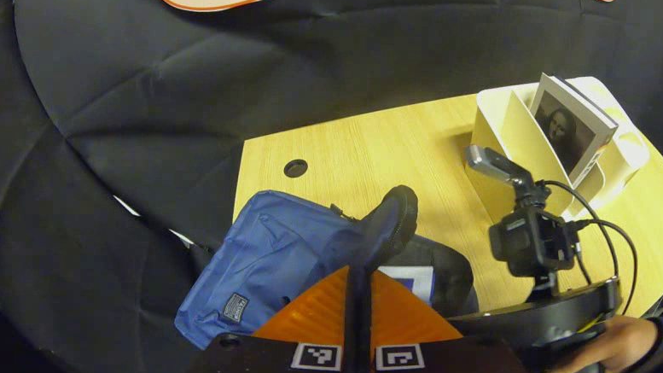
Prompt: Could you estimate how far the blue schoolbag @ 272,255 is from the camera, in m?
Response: That's 0.382 m.

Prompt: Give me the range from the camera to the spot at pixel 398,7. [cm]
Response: It's 38.1 cm away.

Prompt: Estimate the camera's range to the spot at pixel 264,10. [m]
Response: 0.371 m, roughly.

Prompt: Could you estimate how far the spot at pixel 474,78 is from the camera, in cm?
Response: That's 57.6 cm.

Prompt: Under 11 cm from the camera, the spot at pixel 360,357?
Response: yes

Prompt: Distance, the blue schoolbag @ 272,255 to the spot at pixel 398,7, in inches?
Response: About 20.5 in.

